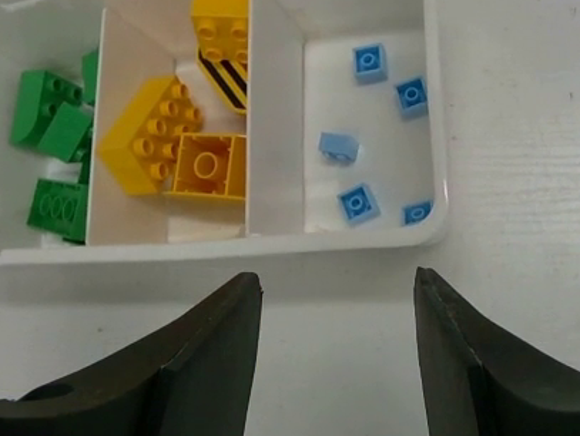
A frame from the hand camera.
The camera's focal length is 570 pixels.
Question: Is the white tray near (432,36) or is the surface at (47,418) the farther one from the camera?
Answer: The white tray near (432,36), I'd say.

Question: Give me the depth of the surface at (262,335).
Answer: The surface at (262,335) sits about 30.8cm away.

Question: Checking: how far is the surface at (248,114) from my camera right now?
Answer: Depth: 25.1cm.

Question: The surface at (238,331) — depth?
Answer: The depth is 12.8cm.

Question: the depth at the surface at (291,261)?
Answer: The surface at (291,261) sits about 30.7cm away.

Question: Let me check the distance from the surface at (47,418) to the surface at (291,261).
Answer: Just about 25.2cm.

